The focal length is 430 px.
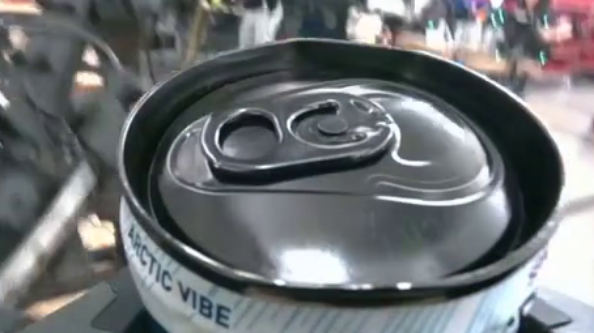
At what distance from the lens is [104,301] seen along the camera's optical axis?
65 mm

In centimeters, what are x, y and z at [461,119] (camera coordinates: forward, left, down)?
(7.9, -3.0, -0.9)

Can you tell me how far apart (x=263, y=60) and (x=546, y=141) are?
5.4cm

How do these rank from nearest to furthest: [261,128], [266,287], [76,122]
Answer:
[266,287] → [261,128] → [76,122]

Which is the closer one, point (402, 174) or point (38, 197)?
point (402, 174)

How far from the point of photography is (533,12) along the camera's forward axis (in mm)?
3753

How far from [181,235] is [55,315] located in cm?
2.3

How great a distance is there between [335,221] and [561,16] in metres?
4.46

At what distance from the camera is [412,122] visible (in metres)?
0.08

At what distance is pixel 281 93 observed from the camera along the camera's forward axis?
8.1cm

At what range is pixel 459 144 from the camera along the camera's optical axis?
0.242 ft

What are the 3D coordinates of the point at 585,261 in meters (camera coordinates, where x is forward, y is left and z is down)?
(2.453, -1.623, 0.540)

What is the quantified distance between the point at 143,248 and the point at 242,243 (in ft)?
0.05

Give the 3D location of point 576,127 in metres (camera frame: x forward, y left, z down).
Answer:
(4.015, -2.551, -0.357)

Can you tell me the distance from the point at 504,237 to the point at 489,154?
16 mm

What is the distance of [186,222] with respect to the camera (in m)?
0.06

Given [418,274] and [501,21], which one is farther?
[501,21]

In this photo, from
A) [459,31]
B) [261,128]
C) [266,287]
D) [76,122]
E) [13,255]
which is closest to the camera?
[266,287]

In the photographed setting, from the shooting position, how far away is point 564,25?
373.9 centimetres

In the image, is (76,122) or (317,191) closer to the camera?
(317,191)

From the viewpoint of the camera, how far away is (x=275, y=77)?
0.290 ft

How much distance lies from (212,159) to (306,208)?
17 mm

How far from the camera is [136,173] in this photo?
70mm
